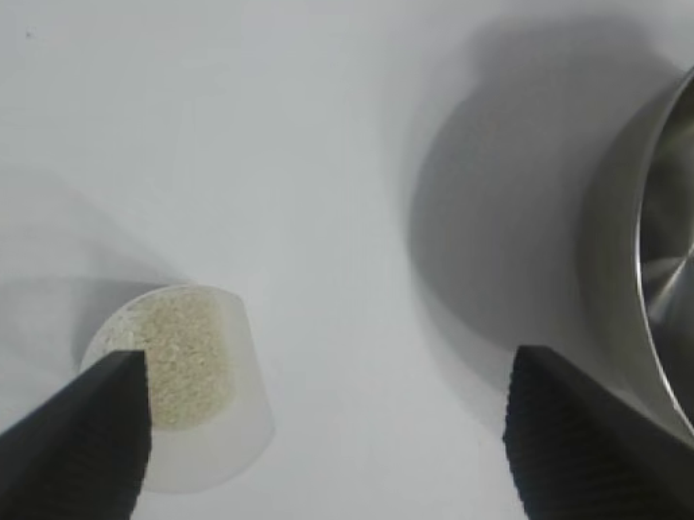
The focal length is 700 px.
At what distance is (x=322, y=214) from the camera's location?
343 millimetres

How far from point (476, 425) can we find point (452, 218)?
0.107 metres

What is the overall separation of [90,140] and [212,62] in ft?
0.221

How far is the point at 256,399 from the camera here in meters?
0.328

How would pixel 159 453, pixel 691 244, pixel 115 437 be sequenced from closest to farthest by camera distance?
1. pixel 115 437
2. pixel 159 453
3. pixel 691 244

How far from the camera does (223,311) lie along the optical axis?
0.317 m

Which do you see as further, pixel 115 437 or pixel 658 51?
pixel 658 51

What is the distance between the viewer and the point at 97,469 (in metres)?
0.100

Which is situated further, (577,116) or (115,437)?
(577,116)

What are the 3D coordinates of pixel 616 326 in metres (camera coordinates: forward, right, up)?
(0.331, 0.126, -0.031)

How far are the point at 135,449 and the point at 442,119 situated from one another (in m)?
0.280

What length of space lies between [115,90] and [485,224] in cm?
19.5

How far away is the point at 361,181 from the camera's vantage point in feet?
1.146

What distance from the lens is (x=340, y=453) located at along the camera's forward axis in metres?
0.345

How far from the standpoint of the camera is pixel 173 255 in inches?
12.73

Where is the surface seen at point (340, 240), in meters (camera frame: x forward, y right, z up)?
(0.346, -0.003, 0.010)

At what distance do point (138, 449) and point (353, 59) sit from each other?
26.9 centimetres

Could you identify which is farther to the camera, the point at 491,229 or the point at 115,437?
the point at 491,229

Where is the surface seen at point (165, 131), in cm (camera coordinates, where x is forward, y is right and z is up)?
(32.3, -8.5, 6.0)

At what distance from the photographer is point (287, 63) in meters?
0.339

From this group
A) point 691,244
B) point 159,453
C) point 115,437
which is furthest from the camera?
point 691,244

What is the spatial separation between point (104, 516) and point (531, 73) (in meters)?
0.333

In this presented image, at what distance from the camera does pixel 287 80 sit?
0.339 metres
